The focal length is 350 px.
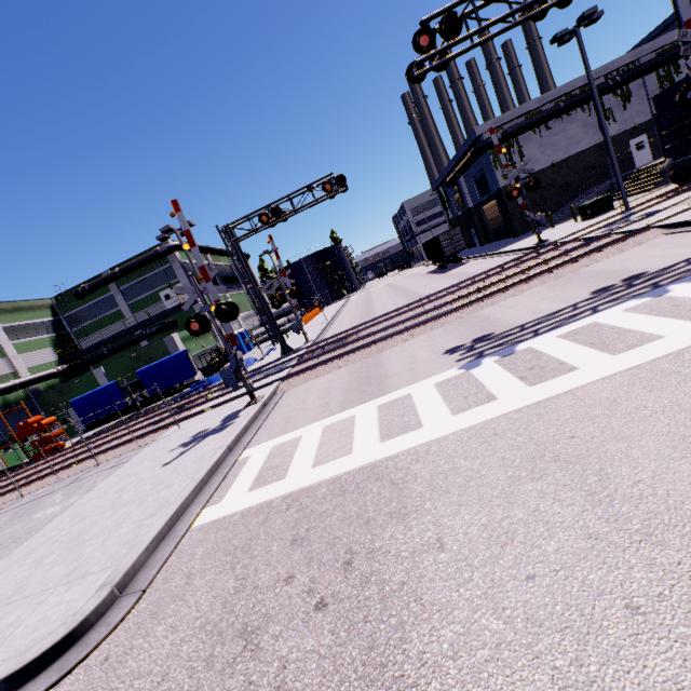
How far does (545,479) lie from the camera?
12.7 ft

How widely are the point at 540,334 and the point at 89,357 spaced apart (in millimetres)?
45623

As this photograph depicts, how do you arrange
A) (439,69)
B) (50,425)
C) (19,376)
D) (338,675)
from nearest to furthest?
1. (338,675)
2. (439,69)
3. (50,425)
4. (19,376)

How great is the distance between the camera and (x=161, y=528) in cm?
624

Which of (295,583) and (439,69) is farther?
(439,69)

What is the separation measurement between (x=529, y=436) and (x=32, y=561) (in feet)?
32.9

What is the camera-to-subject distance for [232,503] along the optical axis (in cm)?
655

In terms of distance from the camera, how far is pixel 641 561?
2.70m

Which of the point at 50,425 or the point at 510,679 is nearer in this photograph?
the point at 510,679

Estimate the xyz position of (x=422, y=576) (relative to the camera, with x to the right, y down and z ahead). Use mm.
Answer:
(758, 2265, 3395)

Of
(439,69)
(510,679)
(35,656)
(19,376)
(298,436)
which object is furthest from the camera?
(19,376)

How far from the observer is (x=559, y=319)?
8469mm

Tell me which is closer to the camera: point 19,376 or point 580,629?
point 580,629

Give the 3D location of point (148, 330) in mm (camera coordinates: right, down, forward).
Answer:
(-21565, -1595, 37812)

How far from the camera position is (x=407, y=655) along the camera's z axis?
9.10ft

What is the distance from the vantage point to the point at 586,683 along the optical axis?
2.18 meters

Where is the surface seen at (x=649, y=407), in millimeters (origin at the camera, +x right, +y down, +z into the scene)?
(3756, 767, 4270)

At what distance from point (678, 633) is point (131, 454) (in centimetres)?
1665

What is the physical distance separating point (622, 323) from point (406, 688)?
718cm

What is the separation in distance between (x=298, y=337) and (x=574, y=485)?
93.0ft

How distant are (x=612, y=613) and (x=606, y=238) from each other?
54.9 feet

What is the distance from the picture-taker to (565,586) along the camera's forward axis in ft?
9.07

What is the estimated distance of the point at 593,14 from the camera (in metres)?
17.1
